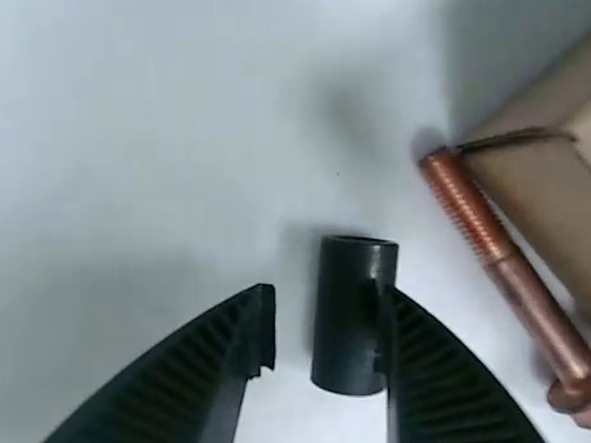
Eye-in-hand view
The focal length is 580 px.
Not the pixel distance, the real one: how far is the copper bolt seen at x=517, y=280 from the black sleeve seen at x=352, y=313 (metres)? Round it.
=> The distance is about 0.04 m.
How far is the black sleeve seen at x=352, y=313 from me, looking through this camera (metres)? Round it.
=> 0.13 m from the camera.
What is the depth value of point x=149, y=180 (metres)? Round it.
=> I'd estimate 0.14 m.
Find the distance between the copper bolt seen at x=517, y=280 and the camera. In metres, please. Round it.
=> That's 0.13 m.
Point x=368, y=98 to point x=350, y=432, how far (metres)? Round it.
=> About 0.08 m, straight-line.
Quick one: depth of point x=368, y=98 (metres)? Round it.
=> Somewhere near 0.14 m.
